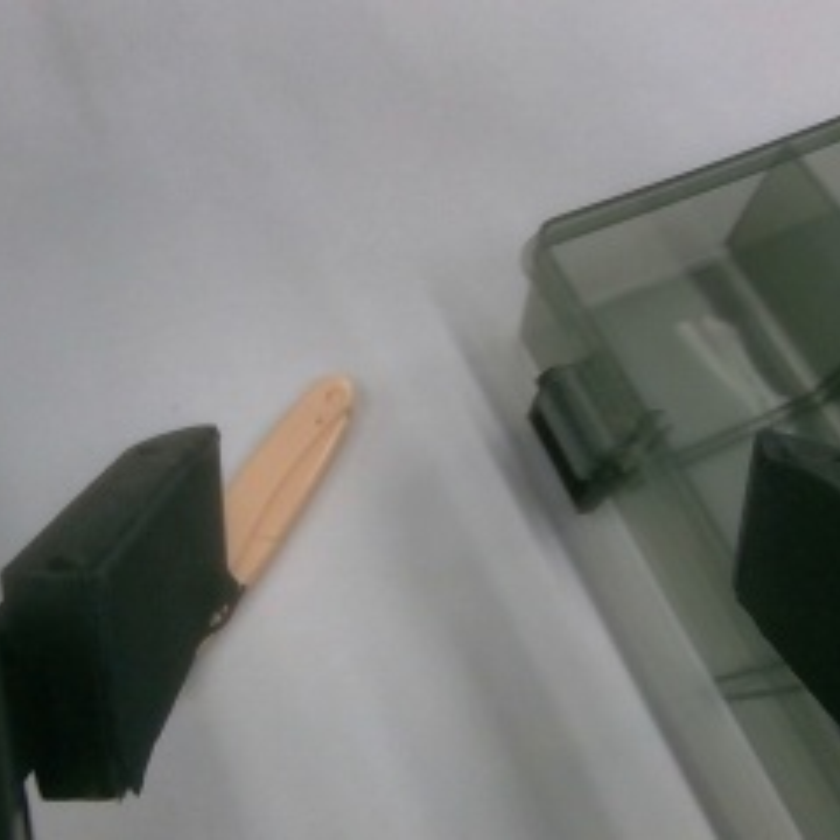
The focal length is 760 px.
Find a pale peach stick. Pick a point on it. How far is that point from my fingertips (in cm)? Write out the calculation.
Where the fingertips would meet: at (472, 464), depth ≈ 11.2 cm
Pale peach stick: at (288, 470), depth ≈ 17.5 cm
Ahead = object depth - fingertip depth = 17.5 - 11.2 = 6.3 cm
Right of the fingertips ≈ -3.7 cm
Down from the fingertips ≈ 0.5 cm
Total distance = √(ahead² + right² + down²) = √(6.3² + (-3.7)² + 0.5²) = 7.3 cm
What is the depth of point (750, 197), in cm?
18.5
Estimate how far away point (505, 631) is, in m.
0.17
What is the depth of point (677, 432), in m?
0.18
